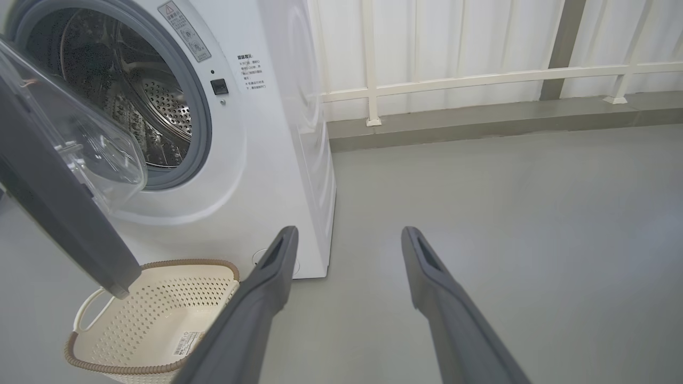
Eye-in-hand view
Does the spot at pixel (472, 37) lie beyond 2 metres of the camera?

No.

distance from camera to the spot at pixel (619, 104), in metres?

0.931 metres.

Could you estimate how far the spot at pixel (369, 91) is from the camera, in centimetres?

109.2 centimetres.

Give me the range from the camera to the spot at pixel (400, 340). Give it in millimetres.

478 millimetres.

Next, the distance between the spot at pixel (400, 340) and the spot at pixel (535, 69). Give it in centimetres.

121.3 centimetres.

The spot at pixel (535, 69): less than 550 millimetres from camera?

No.

